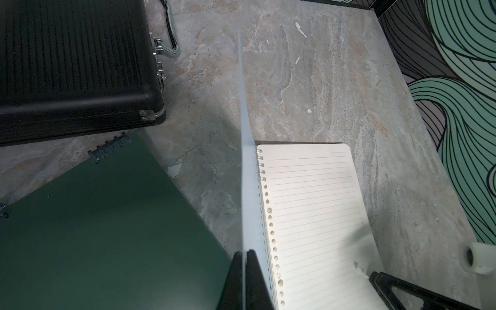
(1) how far is the beige notebook seen at (323,254) away from the gripper tips
Solution: 205 mm.
(2) Robot, how far are your fingertips from the black case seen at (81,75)?
Solution: 211 mm.
(3) What's the forward offset of the dark green notebook seen at (107,242) from the fingertips along the tool axis?
Solution: 64 mm.
(4) Is the dark green notebook seen at (107,242) sitting left or right of the fingertips?
Solution: Left.
